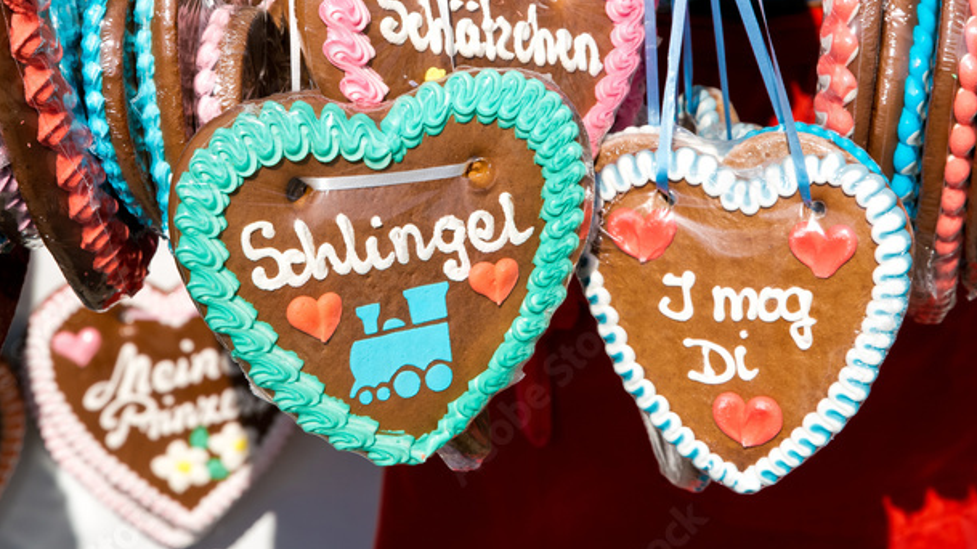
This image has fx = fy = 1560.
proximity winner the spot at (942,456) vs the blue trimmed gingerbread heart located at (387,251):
the blue trimmed gingerbread heart located at (387,251)
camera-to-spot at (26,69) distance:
51.8 cm
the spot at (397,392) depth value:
56.9 cm
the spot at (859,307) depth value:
59.4 cm
